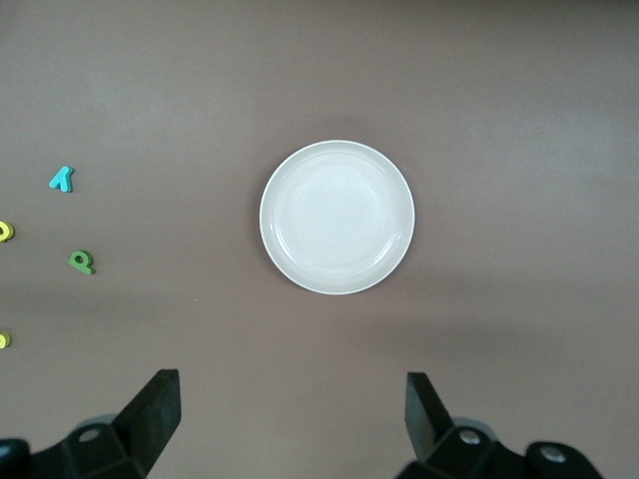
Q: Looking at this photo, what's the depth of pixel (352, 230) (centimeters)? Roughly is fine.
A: 52
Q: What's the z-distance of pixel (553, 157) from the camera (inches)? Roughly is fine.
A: 20
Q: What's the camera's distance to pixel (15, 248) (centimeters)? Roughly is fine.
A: 51
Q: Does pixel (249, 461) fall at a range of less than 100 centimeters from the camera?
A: Yes.
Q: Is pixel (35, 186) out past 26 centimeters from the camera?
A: Yes.
